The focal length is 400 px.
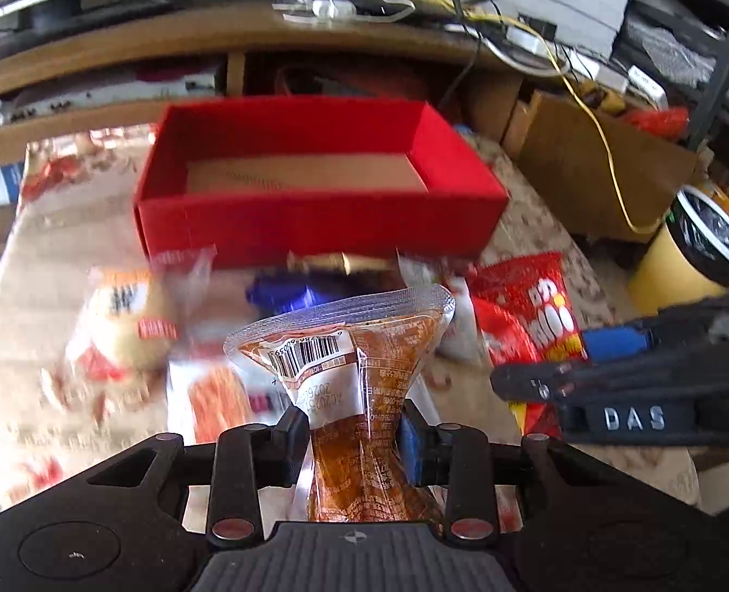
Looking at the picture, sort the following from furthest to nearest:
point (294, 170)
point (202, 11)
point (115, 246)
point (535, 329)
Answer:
point (202, 11), point (294, 170), point (115, 246), point (535, 329)

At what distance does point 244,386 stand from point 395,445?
100 mm

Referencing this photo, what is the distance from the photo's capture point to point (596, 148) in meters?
0.536

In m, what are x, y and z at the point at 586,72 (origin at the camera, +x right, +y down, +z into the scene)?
(0.403, -0.412, 0.572)

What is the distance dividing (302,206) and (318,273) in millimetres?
47

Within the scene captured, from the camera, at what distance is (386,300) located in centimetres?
14.9

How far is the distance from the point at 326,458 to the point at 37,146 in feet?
1.721

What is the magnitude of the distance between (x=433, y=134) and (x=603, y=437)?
376 millimetres

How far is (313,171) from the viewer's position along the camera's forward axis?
401 millimetres

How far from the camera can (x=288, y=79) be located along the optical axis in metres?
0.484

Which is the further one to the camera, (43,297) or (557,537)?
(43,297)

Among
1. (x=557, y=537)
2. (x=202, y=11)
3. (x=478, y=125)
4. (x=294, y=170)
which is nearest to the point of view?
(x=557, y=537)

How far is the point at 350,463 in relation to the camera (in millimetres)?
115

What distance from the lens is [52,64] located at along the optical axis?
29.5 cm

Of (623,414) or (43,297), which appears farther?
(43,297)

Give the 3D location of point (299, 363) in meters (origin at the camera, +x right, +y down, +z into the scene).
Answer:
(-0.021, 0.022, 0.130)

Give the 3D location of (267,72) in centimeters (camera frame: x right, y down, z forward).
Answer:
(-12.7, -30.0, 47.1)

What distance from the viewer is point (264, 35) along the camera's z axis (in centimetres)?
37.1

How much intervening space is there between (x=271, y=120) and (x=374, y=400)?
0.348 meters

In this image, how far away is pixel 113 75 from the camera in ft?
1.323

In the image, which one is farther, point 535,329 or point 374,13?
point 374,13

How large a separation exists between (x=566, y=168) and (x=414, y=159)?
289 mm

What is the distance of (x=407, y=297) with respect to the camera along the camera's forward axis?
151 mm
